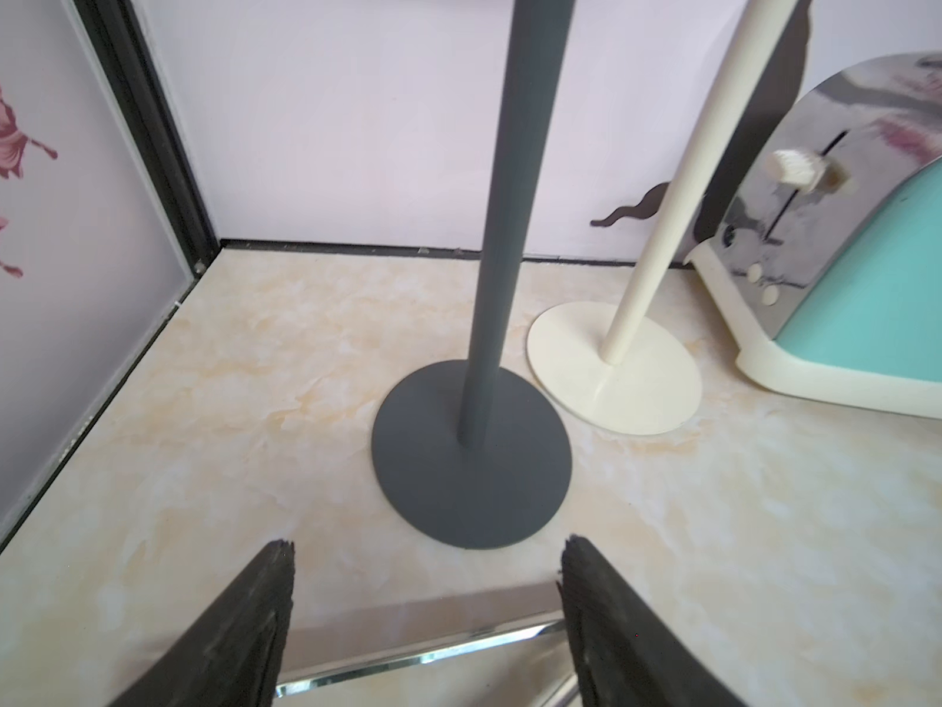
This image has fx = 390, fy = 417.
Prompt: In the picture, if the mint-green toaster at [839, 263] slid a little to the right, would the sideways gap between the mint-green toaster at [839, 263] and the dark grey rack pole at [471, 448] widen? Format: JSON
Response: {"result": "yes"}

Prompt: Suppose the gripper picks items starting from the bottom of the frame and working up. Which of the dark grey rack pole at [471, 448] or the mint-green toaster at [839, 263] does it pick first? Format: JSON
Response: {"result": "the dark grey rack pole"}

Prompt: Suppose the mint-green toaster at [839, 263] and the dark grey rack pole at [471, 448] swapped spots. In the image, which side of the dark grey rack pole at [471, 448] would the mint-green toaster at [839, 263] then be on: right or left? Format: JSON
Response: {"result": "left"}

